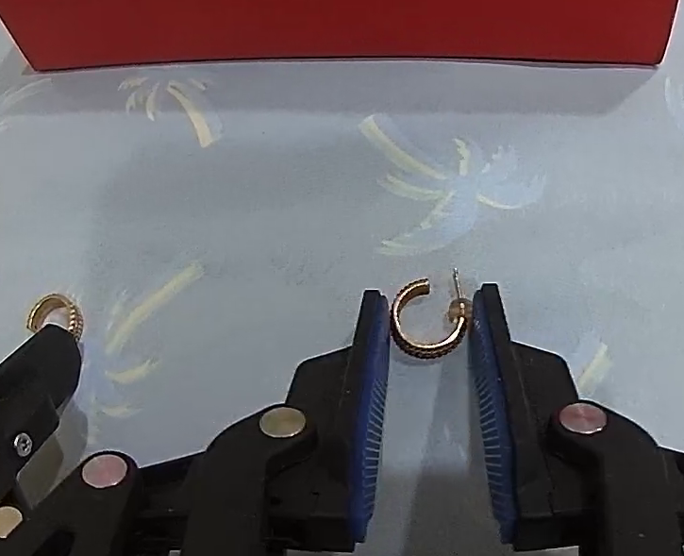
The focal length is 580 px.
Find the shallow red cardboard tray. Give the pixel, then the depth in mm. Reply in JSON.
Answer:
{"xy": [332, 3], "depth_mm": 154}

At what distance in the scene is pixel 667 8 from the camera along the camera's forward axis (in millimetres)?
128

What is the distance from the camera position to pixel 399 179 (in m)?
0.15

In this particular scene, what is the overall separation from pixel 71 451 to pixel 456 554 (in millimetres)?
93

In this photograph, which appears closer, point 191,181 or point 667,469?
point 667,469

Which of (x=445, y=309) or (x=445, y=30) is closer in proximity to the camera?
(x=445, y=309)

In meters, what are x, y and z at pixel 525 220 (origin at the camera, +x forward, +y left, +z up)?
(0.136, -0.044, 0.013)

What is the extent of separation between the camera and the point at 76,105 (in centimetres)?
19.4

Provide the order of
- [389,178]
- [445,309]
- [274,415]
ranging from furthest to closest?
[389,178] → [445,309] → [274,415]

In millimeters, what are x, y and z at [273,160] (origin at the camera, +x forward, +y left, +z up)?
(161, 20, 32)

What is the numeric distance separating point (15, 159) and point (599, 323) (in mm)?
195

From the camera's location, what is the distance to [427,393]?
12.3 cm

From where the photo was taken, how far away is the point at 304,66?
17.7 centimetres

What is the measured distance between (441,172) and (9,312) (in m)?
0.13

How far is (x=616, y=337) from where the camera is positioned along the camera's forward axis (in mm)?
118

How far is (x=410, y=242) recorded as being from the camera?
14.0 centimetres

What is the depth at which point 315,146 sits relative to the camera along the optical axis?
160 millimetres

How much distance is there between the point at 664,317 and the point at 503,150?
0.199 ft
